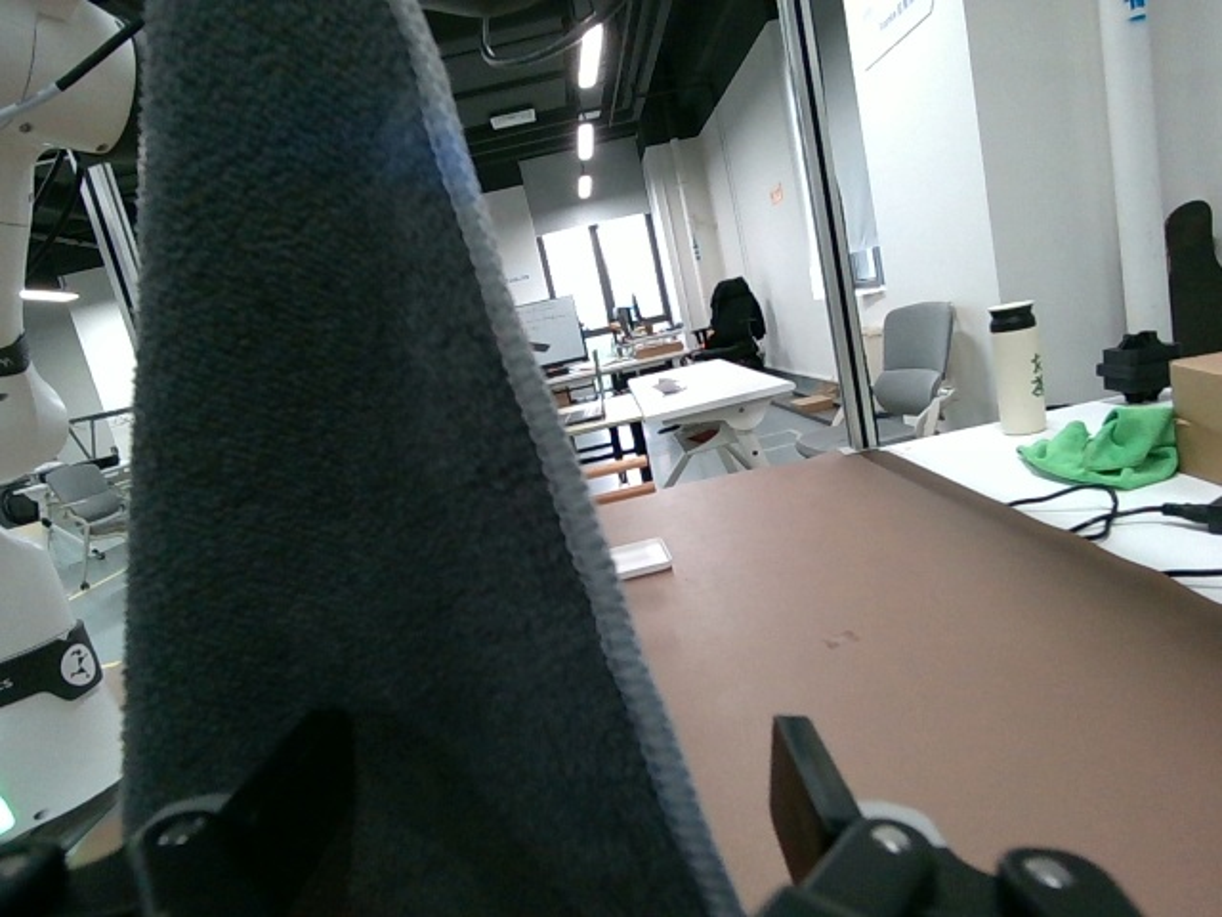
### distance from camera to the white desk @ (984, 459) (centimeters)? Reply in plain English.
The z-distance from the camera to the white desk @ (984, 459) is 109.3 cm.

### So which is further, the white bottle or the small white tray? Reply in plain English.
Of the white bottle and the small white tray, the more remote from the camera is the white bottle.

